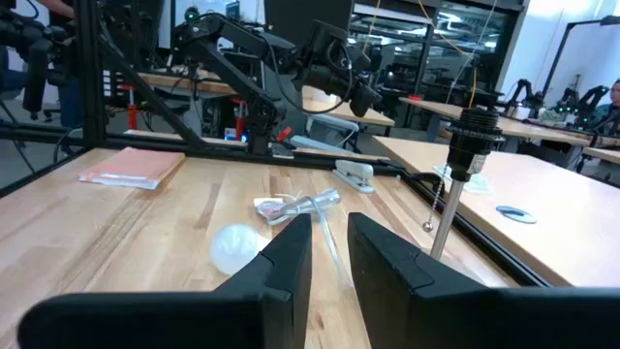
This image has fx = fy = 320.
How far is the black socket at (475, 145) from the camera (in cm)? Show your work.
True span ≈ 5.9 cm
Endpoints: (475, 110), (475, 173)
Apparent span = 173 - 110 = 63 px
Depth = focal length × true span / apparent span = 320 × 5.9 / 63 = 30.0 cm
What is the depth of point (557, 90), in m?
3.443
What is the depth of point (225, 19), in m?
0.692
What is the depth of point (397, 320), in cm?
6.7
